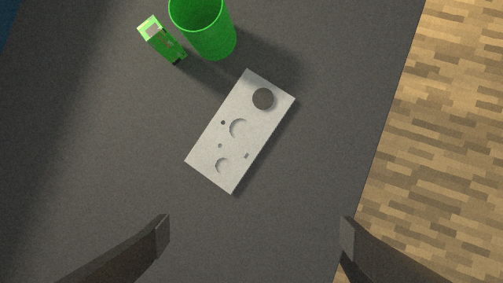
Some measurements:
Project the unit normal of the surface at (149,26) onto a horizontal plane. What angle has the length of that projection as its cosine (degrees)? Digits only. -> 90
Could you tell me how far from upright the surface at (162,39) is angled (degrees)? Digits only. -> 0
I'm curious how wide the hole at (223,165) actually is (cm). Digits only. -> 3
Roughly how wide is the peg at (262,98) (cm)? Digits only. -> 4
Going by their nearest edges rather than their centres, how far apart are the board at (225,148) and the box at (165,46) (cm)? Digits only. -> 11
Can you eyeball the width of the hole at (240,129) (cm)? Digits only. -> 4
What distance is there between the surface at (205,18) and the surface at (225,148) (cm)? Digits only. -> 24
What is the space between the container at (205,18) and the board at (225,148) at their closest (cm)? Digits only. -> 5
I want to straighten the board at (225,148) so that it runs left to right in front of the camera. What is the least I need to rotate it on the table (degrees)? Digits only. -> 56
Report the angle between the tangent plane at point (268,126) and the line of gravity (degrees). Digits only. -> 90
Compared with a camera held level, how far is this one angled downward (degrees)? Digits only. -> 81
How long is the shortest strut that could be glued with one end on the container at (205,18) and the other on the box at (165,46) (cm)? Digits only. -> 2
